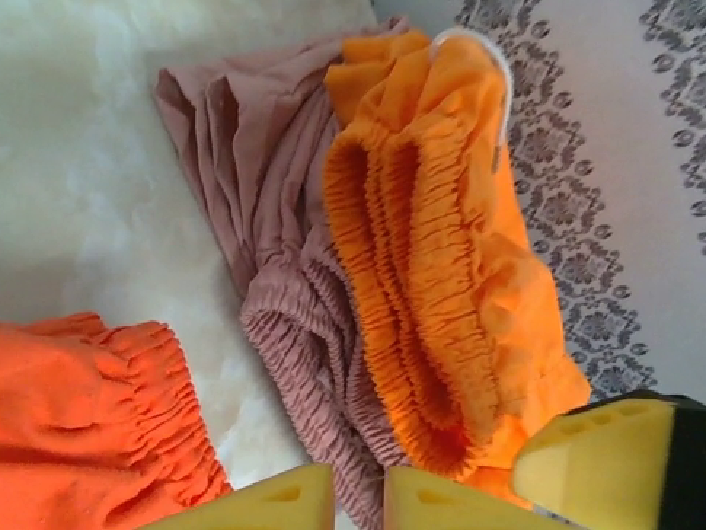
- Depth to pixel (625, 468), please.
a. 202 mm
b. 117 mm
- a. 202 mm
- Taking 100 mm as the threshold, is pixel (424, 194) beyond it from the camera?
a. No
b. Yes
- b. Yes
- Of the two, pixel (543, 226) and pixel (86, 92), which one is farther back?
a. pixel (543, 226)
b. pixel (86, 92)
- a. pixel (543, 226)
- how much further back is pixel (460, 187) compared to pixel (192, 450)
a. 73 mm
b. 153 mm
- a. 73 mm
- Find the depth of pixel (532, 428).
a. 465 mm
b. 182 mm
c. 291 mm
- c. 291 mm
